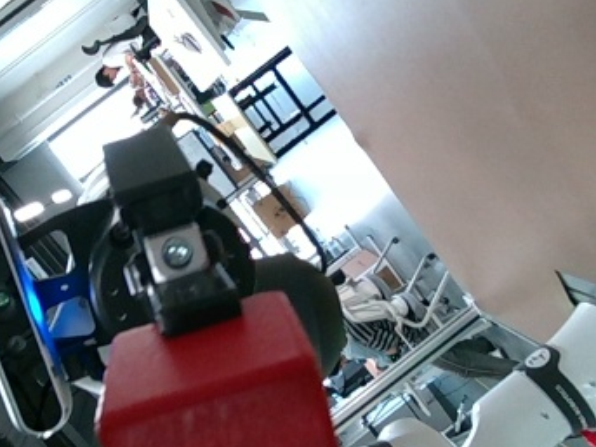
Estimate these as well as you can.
Does the point at (x=214, y=242) or the point at (x=82, y=272) sit farther from the camera?
the point at (x=82, y=272)
Tell me the distance between the camera and the point at (x=485, y=63).
788 millimetres
Going by depth from the camera, is the point at (x=529, y=79) the nearer one relative to the point at (x=438, y=84)?
yes
Need the farther of the point at (x=402, y=133) and the point at (x=11, y=367) from the camera.
the point at (x=402, y=133)
